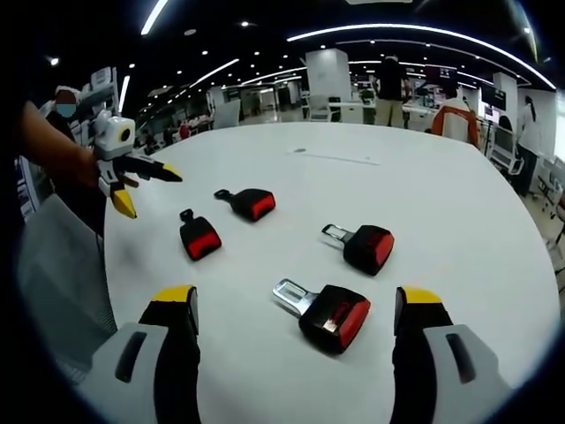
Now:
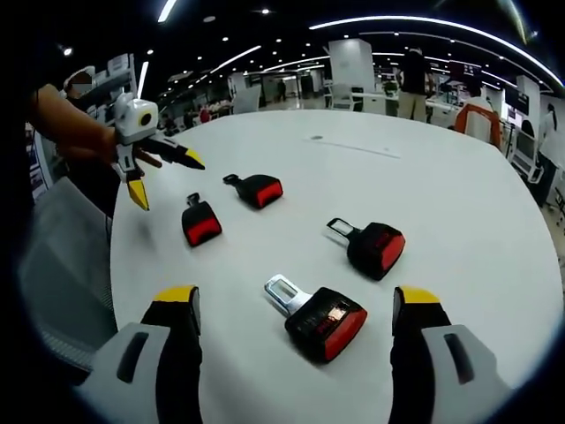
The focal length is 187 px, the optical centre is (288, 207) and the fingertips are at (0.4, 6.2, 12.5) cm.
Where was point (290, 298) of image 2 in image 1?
[299, 299]
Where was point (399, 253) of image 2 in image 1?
[390, 249]
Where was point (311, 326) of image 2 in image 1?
[323, 319]
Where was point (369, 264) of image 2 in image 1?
[364, 261]
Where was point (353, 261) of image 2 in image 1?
[350, 261]
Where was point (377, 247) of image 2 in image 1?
[370, 245]
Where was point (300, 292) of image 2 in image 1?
[307, 293]
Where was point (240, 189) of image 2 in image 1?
[233, 203]
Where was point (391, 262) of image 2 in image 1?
[384, 258]
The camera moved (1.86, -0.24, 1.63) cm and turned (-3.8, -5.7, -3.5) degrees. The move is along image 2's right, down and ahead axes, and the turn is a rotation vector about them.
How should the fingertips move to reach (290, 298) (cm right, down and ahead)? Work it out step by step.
Match in image 1: (299, 299)
Lens distortion: small
With the camera's turn undone = (299, 299) rotated by (3.8, 5.7, 3.5) degrees = (312, 286)
Shift in x = 312 - 290 = 22 px
Pixels from centre = 312 - 288 = 24 px
Depth = (focal length * move right - pixels from centre * move ahead) / shift = (187 * 1.86 - 24 * 1.63) / 22 = (347.82 - 39.12) / 22 = 308.7 / 22 = 14.0 cm
Right of the camera: about 0.2 cm
Down from the camera: about 7.4 cm
From the fingertips = (right, down, depth) - fingertips = (0.2, 7.4, 14.0) - (0.4, 6.2, 12.5) = (-0.2, 1.2, 1.5) cm
Between the fingers? maybe
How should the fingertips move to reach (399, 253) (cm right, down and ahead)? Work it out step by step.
Match in image 1: (390, 249)
Lens distortion: too large to triangulate
Depth: about 15.8 cm
Right of the camera: about 11.0 cm
Down from the camera: about 4.5 cm
From the fingertips = (right, down, depth) - fingertips = (11.0, 4.5, 15.8) - (0.4, 6.2, 12.5) = (10.6, -1.7, 3.3) cm
Between the fingers? no
